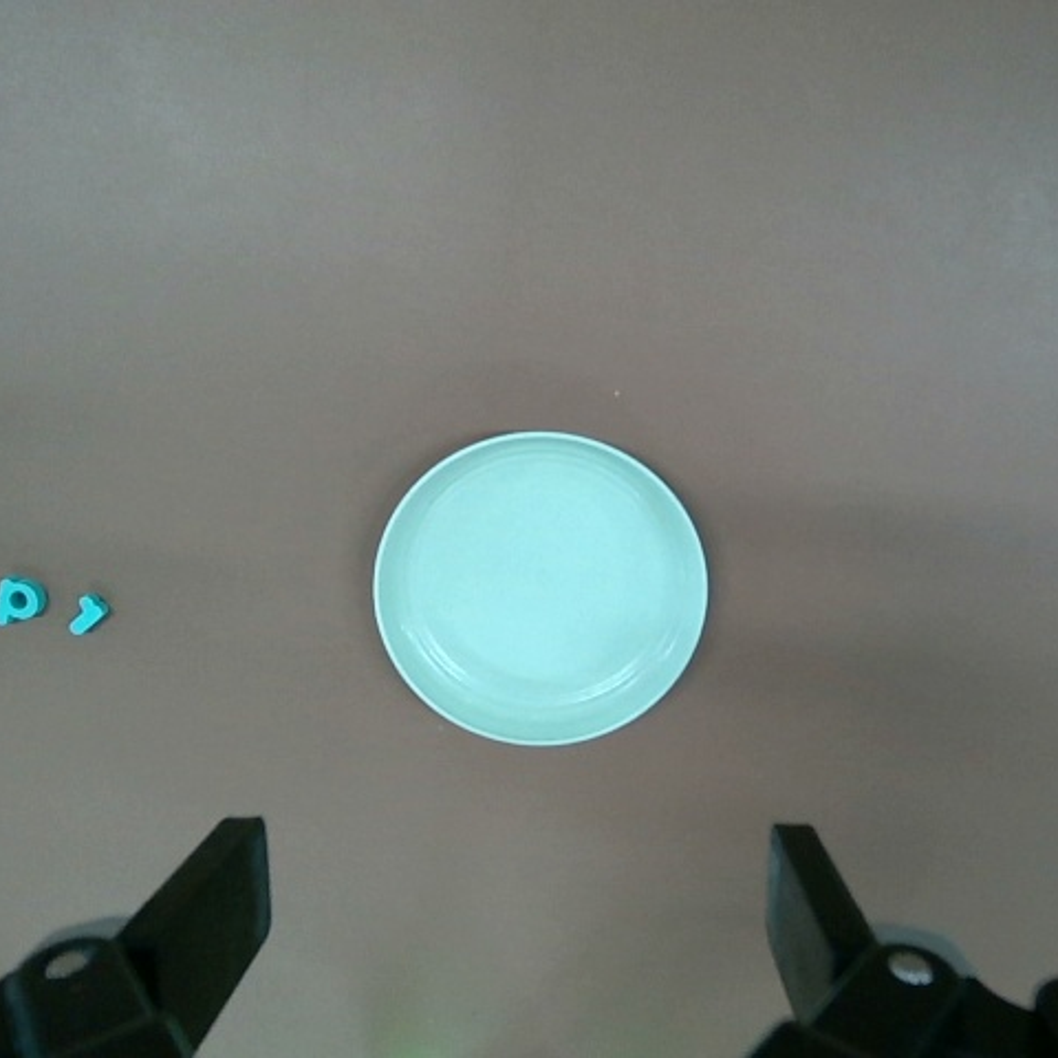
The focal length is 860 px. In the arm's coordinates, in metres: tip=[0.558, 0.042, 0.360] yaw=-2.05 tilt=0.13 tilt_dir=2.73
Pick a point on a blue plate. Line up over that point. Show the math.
Blue plate: pixel (541, 589)
Spot straight below the gripper: (553, 485)
Error right in the picture ≈ -0.008 m
Error up in the picture ≈ -0.066 m
Picture right, in the arm's axes = (cos(yaw), sin(yaw)) = (cos(-2.05), sin(-2.05)) = (-0.461, -0.887)
Picture up, in the arm's axes = (-sin(yaw), cos(yaw)) = (0.887, -0.461)
Move = error right × picture right + error up × picture up = -0.008 × (-0.461, -0.887) + (-0.066) × (0.887, -0.461) = (-0.055, 0.038) m
Goal = tip + move = (0.558, 0.042) + (-0.055, 0.038) = (0.503, 0.080) m
Distance to move = √((-0.055)² + 0.038²) = 0.067 m
Already lined up (within 0.02 m)? 0.067 ≥ 0.02, so no
